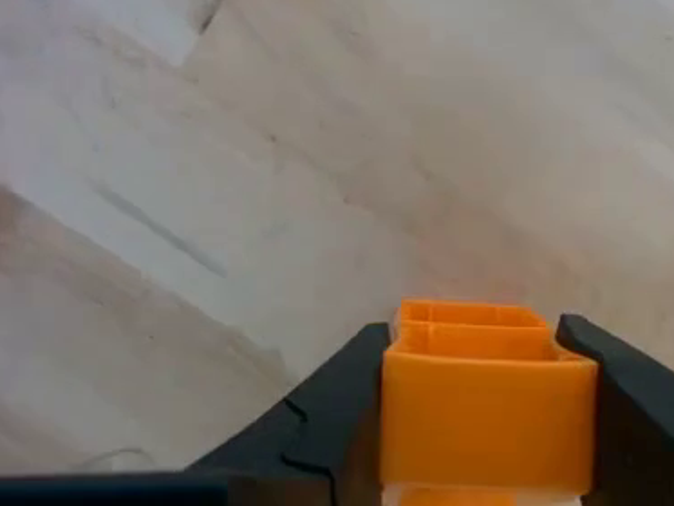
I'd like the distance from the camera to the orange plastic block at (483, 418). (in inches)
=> 3.1 inches
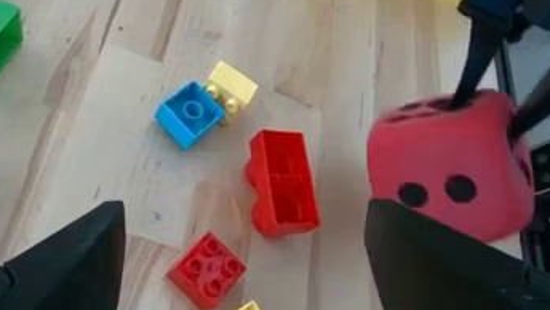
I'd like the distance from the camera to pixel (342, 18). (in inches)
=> 18.7 inches
